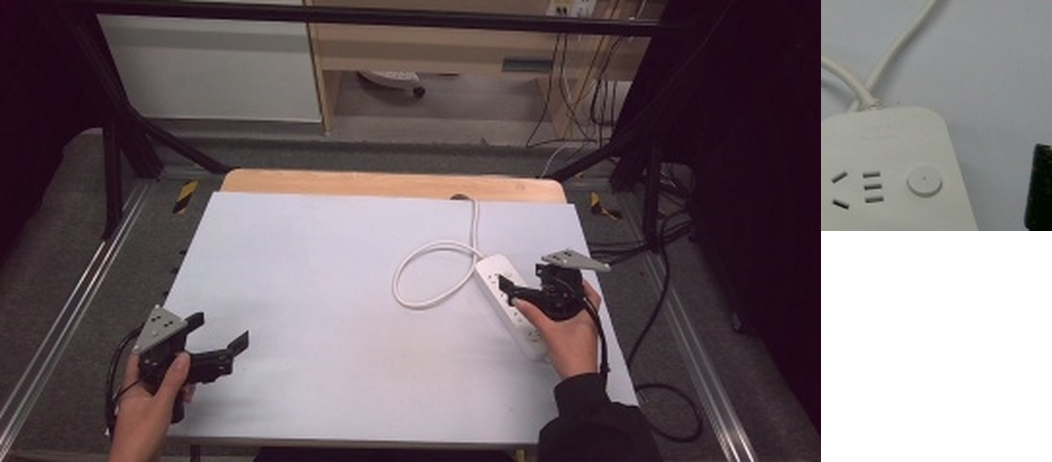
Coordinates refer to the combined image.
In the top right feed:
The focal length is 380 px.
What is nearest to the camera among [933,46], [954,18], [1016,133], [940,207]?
[940,207]

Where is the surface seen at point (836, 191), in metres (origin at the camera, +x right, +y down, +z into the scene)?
(-0.042, 0.032, 0.155)

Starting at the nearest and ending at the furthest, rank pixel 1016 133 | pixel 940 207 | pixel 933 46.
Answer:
pixel 940 207 < pixel 1016 133 < pixel 933 46

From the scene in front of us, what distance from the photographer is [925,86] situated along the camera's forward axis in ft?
0.799

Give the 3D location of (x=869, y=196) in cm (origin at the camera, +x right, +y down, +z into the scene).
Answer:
(-2.8, 3.4, 15.5)

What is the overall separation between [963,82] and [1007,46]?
0.047m

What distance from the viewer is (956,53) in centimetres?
26.6

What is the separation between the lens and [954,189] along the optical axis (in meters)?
0.161

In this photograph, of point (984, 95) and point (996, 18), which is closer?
point (984, 95)

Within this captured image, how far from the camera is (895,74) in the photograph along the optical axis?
249 mm

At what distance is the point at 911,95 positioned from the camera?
9.34 inches

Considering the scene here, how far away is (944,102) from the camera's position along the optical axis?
0.236 metres

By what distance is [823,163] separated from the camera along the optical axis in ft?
0.539

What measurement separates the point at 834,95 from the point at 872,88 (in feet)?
0.094

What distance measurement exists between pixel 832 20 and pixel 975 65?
4.59 inches

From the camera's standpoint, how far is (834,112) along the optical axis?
22.5 cm

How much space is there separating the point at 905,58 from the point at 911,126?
0.090 m

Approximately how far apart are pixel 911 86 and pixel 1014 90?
0.062 metres

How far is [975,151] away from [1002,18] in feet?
0.403

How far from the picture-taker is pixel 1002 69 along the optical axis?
258 mm

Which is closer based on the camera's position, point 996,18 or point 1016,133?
point 1016,133

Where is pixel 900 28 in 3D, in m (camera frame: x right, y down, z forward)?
(-0.027, -0.064, 0.283)

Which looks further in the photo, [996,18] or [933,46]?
[996,18]
